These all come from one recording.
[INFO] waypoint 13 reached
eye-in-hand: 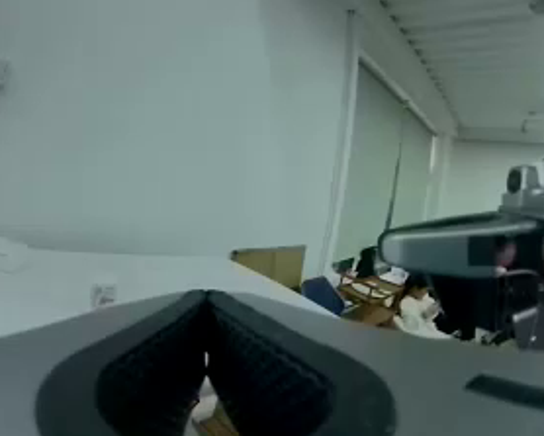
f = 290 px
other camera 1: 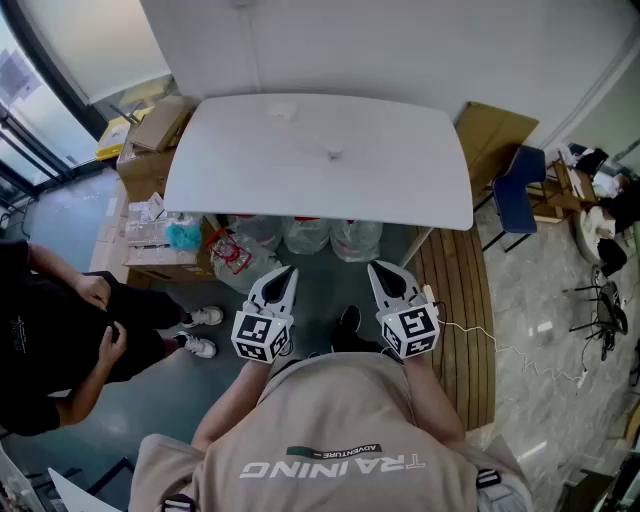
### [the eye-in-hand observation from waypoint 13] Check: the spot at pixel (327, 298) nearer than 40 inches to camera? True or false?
False.

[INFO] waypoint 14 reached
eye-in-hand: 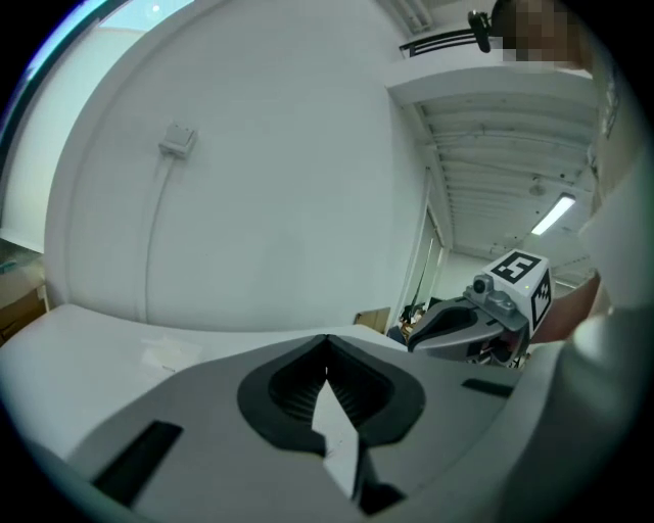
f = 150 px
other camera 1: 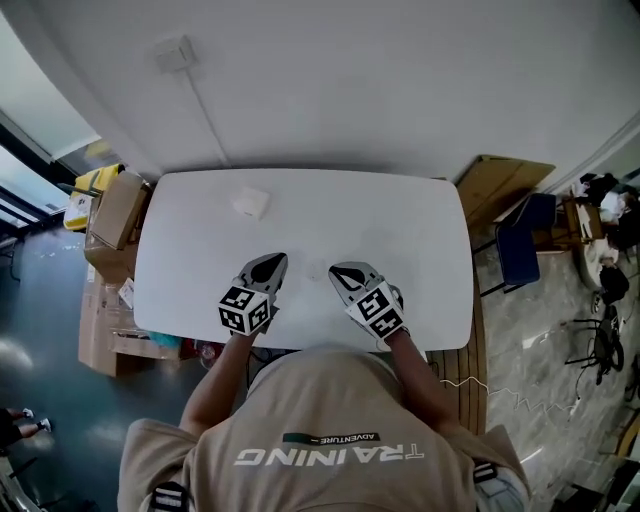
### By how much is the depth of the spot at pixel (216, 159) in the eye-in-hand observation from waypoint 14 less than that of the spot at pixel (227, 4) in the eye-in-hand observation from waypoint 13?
28.7 inches.

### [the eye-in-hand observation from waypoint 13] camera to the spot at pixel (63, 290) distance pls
21.8 inches.

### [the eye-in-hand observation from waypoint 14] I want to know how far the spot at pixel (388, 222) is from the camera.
41.3 inches.

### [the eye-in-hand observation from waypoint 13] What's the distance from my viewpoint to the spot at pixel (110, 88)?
31.7 inches.

